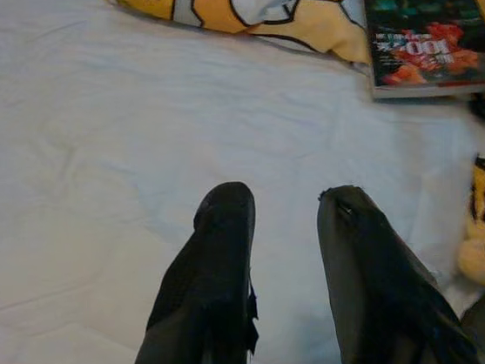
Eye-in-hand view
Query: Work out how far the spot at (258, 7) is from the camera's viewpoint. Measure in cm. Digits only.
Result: 45.8
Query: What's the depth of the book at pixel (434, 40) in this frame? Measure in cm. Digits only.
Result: 40.7
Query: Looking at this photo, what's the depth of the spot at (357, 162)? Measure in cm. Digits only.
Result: 36.0
